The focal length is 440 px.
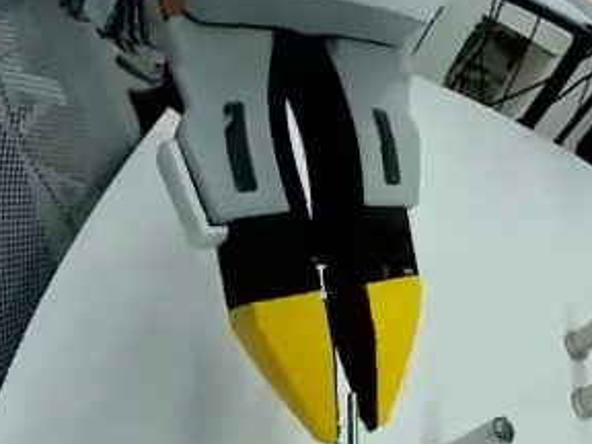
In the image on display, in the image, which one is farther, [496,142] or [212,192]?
[496,142]

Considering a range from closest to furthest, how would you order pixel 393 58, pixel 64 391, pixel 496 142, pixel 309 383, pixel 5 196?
1. pixel 309 383
2. pixel 393 58
3. pixel 64 391
4. pixel 5 196
5. pixel 496 142

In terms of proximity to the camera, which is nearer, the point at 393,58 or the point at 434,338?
the point at 393,58

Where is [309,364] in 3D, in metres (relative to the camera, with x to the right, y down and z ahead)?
(0.003, 0.036, 0.106)

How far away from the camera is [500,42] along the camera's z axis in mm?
1986

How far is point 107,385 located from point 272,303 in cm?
13.1

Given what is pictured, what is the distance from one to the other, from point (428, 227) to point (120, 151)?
238 mm

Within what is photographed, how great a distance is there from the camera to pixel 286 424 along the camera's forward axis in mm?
195

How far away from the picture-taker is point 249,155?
114 millimetres

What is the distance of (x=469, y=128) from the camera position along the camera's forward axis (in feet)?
1.522

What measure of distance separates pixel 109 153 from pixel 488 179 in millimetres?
335

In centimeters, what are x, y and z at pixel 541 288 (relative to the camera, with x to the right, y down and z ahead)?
(20.0, 4.7, 31.3)

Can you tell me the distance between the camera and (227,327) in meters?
0.224

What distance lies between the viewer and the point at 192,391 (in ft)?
0.640

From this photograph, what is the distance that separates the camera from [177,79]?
112 millimetres

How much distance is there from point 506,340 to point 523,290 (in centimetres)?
5.8

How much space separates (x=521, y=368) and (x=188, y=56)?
0.269 meters

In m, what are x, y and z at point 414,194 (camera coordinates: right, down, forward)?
(0.037, -0.009, 0.134)

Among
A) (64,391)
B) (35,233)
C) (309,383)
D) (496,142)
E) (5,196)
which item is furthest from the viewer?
(496,142)

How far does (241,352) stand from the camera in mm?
216

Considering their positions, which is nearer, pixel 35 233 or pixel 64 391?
pixel 64 391

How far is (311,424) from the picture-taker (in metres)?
0.108

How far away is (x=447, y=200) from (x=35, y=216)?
0.310 meters
